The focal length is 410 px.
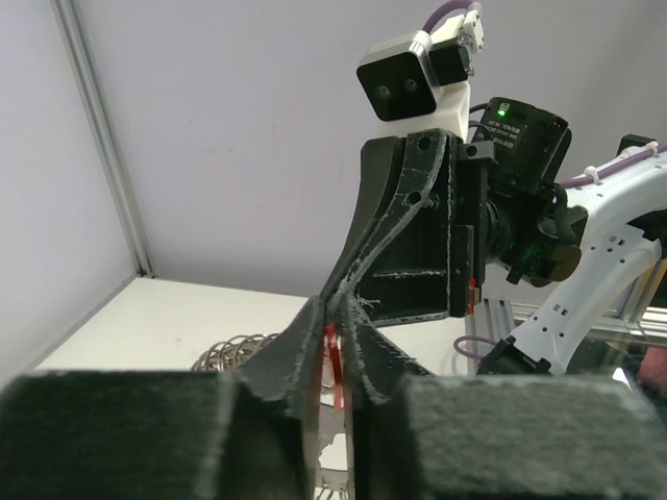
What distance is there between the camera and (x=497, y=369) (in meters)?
0.48

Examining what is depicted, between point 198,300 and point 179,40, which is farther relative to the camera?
point 198,300

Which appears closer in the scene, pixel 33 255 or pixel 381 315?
pixel 381 315

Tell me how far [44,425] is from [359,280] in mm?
163

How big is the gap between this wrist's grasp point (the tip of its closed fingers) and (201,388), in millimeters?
111

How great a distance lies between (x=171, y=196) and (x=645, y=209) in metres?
0.79

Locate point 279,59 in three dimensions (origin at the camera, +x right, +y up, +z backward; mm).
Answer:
(-87, 312, -652)

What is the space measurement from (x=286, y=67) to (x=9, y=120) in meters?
0.44

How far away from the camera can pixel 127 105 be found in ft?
2.52

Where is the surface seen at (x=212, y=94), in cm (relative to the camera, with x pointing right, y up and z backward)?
(-21.3, 28.0, -71.1)

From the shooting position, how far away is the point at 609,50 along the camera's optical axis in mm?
549

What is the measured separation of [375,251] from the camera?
0.20 m

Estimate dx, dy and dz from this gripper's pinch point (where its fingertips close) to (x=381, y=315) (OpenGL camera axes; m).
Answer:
(0.024, -0.013, -0.058)

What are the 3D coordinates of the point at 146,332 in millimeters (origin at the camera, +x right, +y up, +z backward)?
(-346, -145, -749)

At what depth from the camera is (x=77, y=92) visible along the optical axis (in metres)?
0.75

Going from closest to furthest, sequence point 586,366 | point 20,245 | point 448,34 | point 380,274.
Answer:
1. point 380,274
2. point 448,34
3. point 20,245
4. point 586,366

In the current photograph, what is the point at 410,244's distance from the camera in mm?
220

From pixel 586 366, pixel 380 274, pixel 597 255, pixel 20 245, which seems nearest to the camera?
pixel 380 274

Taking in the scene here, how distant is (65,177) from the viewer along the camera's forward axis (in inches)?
29.22

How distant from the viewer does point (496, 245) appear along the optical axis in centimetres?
28.4

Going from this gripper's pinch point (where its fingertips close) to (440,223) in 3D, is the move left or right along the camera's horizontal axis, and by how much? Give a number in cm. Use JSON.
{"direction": "right", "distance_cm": 5.7}

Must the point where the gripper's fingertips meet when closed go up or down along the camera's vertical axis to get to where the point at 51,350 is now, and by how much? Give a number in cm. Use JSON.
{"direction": "down", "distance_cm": 15.4}

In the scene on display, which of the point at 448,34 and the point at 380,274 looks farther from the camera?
the point at 448,34

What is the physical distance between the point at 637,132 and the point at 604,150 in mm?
44

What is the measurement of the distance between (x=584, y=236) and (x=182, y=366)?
0.60 m

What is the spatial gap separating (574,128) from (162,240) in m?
0.83

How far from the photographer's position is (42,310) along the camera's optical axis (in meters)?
0.72
